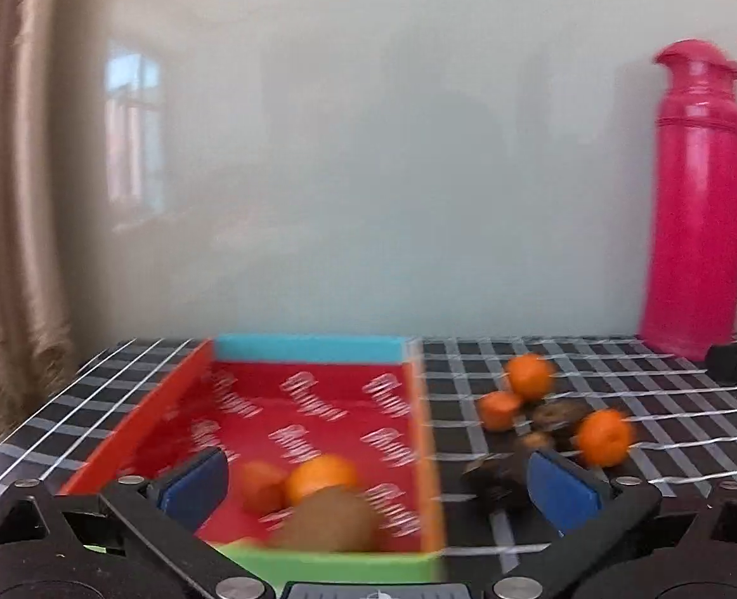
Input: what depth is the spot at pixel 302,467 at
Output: 9.5in.
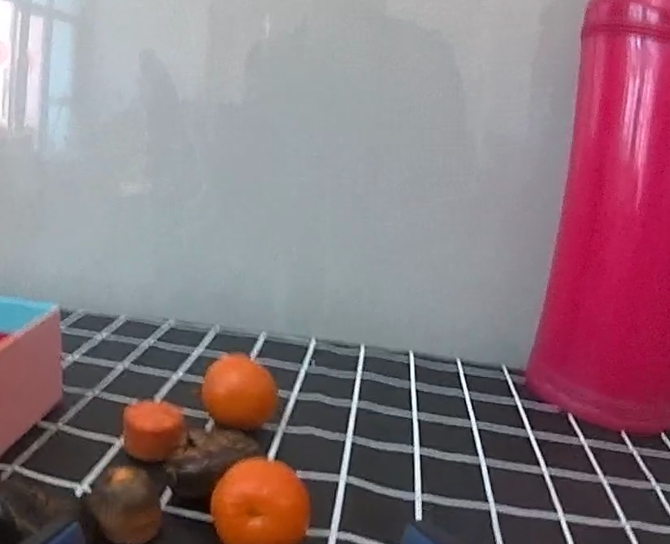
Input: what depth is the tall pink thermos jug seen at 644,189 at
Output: 14.6in.
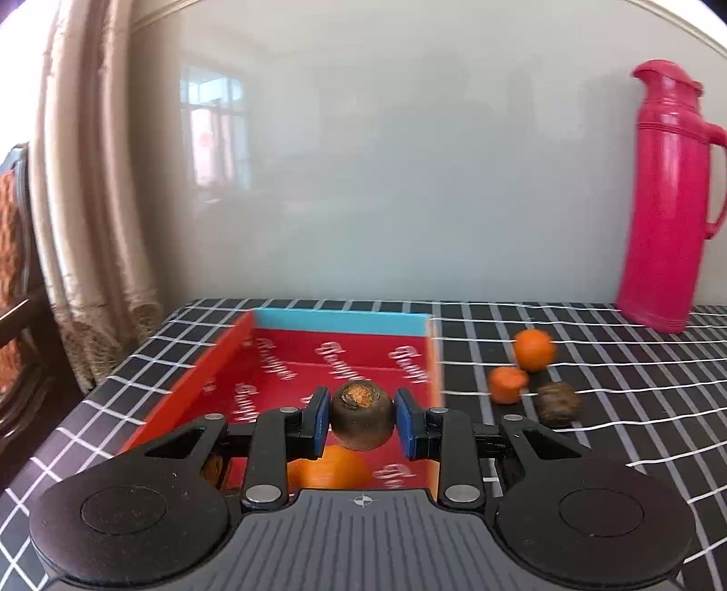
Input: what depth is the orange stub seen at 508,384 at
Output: 9.9in.
